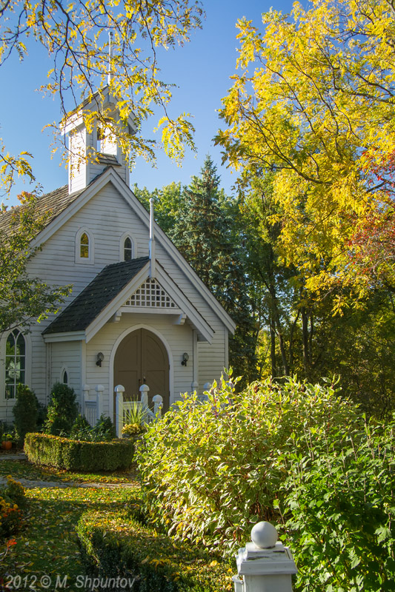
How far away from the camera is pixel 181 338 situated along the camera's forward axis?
17.7 meters

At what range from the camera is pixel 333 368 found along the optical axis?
28.3 metres

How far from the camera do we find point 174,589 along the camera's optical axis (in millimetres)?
4137

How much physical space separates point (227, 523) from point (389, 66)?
989 centimetres

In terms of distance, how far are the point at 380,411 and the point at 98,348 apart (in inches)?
640

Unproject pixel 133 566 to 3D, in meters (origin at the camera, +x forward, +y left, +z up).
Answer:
(4.60, 0.53, -2.21)

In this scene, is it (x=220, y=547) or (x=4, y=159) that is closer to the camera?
(x=220, y=547)

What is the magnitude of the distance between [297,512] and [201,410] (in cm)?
220

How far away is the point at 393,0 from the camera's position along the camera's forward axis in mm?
9922

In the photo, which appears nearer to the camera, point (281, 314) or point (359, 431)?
point (359, 431)

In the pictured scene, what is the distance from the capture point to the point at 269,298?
96.0ft

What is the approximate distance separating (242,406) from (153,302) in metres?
10.9

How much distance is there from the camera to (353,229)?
12.1m

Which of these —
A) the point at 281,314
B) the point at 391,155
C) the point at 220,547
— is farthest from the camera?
the point at 281,314

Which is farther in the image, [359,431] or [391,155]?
[391,155]

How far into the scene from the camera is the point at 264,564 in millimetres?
3090

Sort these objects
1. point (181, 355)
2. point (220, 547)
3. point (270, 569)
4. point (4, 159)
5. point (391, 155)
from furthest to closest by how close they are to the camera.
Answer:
1. point (181, 355)
2. point (391, 155)
3. point (4, 159)
4. point (220, 547)
5. point (270, 569)

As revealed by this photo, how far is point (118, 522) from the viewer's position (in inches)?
223

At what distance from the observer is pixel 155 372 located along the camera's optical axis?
17.2m

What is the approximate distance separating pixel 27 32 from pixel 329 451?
6059 millimetres

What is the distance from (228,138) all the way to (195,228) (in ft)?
60.4

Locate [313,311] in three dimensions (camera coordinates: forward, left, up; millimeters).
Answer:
(29094, -6003, -784)

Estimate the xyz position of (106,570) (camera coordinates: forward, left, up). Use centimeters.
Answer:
(496, 80, -242)
